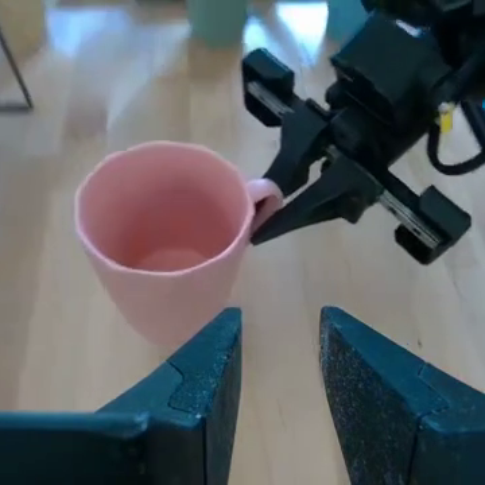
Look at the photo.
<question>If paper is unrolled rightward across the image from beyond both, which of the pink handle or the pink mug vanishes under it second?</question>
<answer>The pink handle.</answer>
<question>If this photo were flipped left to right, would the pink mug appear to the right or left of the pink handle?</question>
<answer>Right.</answer>
